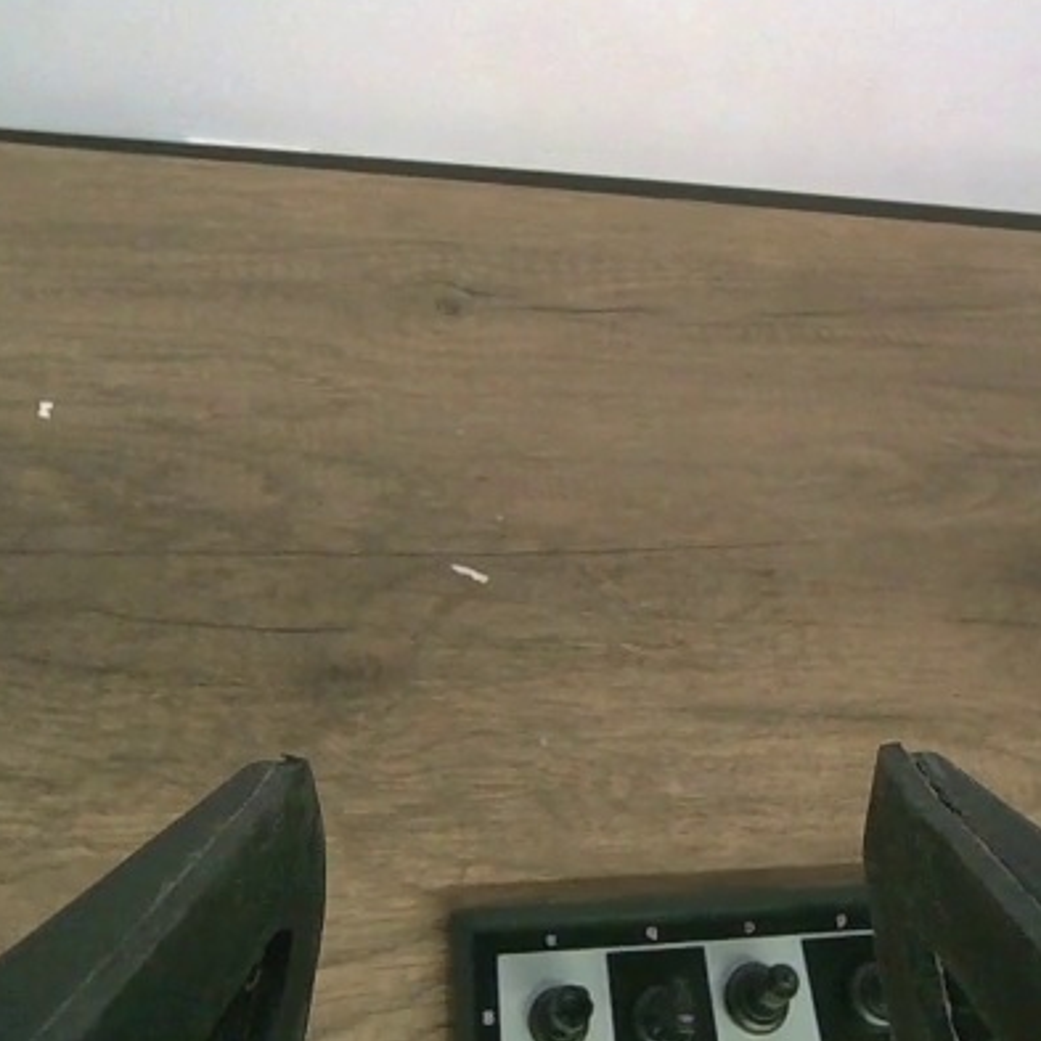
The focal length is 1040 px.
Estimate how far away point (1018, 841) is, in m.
0.07
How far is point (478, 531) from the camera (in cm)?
41.6
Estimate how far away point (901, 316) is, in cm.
54.8
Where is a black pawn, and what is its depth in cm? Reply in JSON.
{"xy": [758, 994], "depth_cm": 30.7}
